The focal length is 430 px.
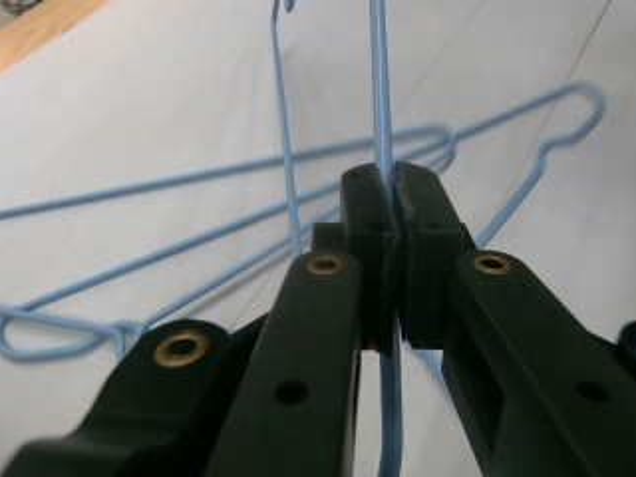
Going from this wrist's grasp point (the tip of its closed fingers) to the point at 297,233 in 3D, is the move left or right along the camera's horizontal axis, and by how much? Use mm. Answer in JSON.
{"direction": "left", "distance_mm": 26}

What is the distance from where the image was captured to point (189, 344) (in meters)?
0.068

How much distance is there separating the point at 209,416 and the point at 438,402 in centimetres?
16.4

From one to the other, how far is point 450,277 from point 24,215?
291mm

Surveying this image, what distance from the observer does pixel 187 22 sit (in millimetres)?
379

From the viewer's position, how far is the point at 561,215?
0.240m

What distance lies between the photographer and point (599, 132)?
0.268 m

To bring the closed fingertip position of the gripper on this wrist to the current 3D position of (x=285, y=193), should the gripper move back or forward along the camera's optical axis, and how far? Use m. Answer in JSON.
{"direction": "forward", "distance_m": 0.165}

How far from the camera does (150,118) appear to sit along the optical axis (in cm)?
32.1

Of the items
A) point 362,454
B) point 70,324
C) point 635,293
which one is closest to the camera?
point 362,454

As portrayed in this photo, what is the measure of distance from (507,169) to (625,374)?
0.232 metres

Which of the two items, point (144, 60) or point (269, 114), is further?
point (144, 60)

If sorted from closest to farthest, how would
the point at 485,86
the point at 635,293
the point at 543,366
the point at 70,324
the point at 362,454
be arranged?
the point at 543,366 → the point at 362,454 → the point at 635,293 → the point at 70,324 → the point at 485,86

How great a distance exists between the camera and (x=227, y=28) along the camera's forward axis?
369 mm

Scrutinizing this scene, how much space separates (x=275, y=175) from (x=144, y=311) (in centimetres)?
11.0

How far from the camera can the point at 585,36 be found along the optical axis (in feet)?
1.034

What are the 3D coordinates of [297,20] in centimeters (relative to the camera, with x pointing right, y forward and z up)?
(-1.7, 36.5, 18.4)

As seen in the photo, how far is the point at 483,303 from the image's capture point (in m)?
0.068

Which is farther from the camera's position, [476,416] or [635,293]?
[635,293]

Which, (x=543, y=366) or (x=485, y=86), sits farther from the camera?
(x=485, y=86)

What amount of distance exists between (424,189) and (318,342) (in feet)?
0.184

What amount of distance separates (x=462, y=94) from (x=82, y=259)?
268mm

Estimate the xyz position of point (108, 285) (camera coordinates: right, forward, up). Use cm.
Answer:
(-11.6, 25.1, -2.6)

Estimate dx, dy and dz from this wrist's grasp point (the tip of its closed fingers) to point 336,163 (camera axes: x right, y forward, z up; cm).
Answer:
(-0.1, 17.3, 4.4)

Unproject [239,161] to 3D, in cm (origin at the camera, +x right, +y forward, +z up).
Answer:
(-5.1, 28.9, 5.0)

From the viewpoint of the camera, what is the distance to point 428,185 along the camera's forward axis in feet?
0.347

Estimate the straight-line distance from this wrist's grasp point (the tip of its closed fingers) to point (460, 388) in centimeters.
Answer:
4.5
